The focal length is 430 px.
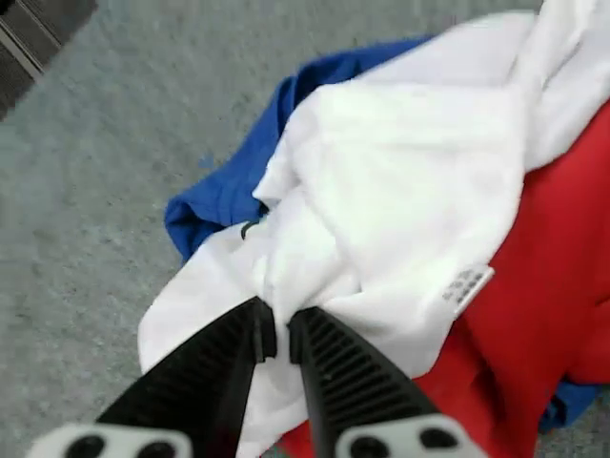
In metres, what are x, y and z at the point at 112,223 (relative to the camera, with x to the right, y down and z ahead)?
(-0.097, -0.001, 0.232)

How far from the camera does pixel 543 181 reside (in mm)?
145

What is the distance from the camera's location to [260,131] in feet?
0.658

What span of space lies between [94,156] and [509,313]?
210 mm

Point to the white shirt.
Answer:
(410,191)

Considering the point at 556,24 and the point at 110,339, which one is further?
the point at 110,339

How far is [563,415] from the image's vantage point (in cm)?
18.0

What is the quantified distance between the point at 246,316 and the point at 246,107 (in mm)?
132

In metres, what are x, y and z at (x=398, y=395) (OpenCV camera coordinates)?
(0.021, 0.034, 0.087)

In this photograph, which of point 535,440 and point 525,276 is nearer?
point 525,276

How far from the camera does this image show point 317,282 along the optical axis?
0.437ft

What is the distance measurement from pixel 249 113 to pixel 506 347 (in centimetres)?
15.4

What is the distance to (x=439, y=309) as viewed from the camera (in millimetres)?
129

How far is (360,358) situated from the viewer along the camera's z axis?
99mm

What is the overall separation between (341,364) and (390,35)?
0.167m

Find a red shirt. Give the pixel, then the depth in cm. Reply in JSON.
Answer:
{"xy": [543, 287], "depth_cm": 14.8}

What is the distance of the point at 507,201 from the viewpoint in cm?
13.1

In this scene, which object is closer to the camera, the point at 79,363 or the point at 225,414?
the point at 225,414

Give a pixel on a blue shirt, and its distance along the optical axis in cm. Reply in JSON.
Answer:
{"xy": [230, 182], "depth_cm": 19.8}

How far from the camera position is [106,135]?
23.2 centimetres
